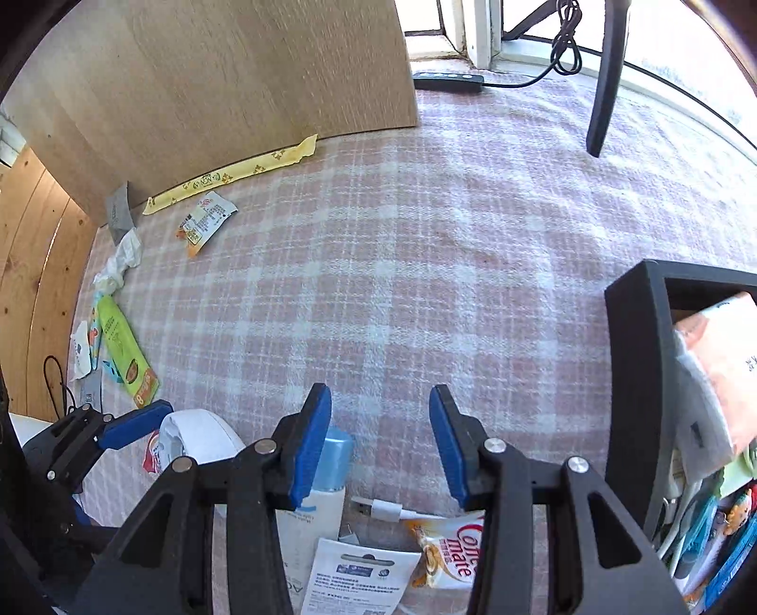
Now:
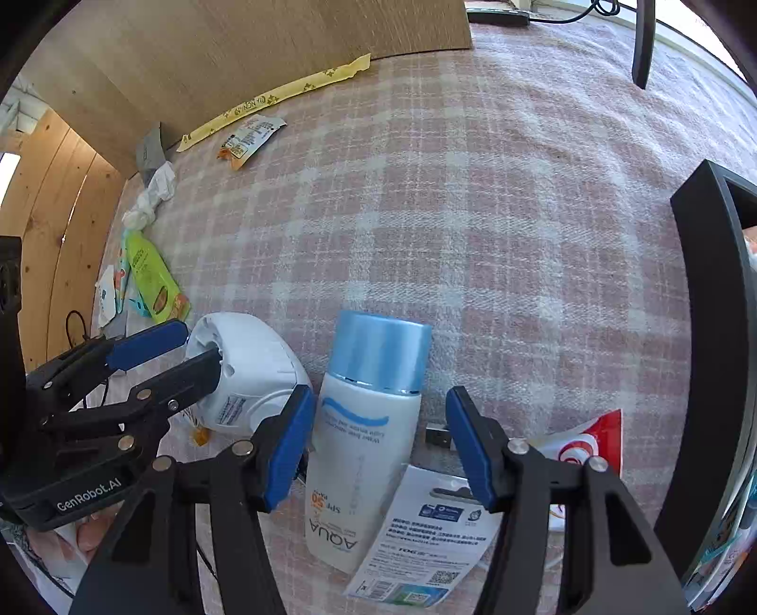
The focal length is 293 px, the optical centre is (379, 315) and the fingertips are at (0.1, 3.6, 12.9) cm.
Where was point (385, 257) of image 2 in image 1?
[316, 367]
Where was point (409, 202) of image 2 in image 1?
[337, 315]
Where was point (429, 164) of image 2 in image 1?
[358, 274]
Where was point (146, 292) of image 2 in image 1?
[118, 360]
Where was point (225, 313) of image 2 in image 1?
[187, 410]
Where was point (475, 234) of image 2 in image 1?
[393, 349]
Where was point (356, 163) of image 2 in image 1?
[295, 268]
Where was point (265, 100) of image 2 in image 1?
[220, 177]
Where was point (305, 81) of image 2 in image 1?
[256, 161]
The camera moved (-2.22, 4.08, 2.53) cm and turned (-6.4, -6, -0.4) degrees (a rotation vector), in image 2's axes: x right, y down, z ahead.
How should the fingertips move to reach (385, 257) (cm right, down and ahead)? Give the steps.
In image 1: (316, 367)
Lens distortion: small
Corrected for the turn = (316, 367) rotated by (6.4, 6, 0.4) degrees = (348, 333)
Parallax in y = 333 - 257 = 76 px
Pixels from centre = 333 - 315 = 18 px
Depth = (focal length * move down - pixels from centre * move ahead) / parallax = (293 * 4.08 - 18 * 2.53) / 76 = (1195.44 - 45.54) / 76 = 1149.9 / 76 = 15.1 cm
Right of the camera = (x - centre x) * depth / focal length = (385 - 379) * 15.1 / 293 = 0.3 cm
Down from the camera = (y - centre y) * depth / focal length = (257 - 315) * 15.1 / 293 = -3.0 cm
From the fingertips = (right, down, depth) - fingertips = (0.3, -3.0, 15.1) - (0.1, 3.6, 12.9) = (0.2, -6.6, 2.2) cm
Would closing now pinch that exact spot? no
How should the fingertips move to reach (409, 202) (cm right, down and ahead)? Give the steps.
In image 1: (337, 315)
Lens distortion: too large to triangulate
Depth by eye: about 14.7 cm
Right of the camera: about 1.6 cm
Down from the camera: about -6.0 cm
From the fingertips = (right, down, depth) - fingertips = (1.6, -6.0, 14.7) - (0.1, 3.6, 12.9) = (1.5, -9.6, 1.8) cm
Would closing now pinch that exact spot? no
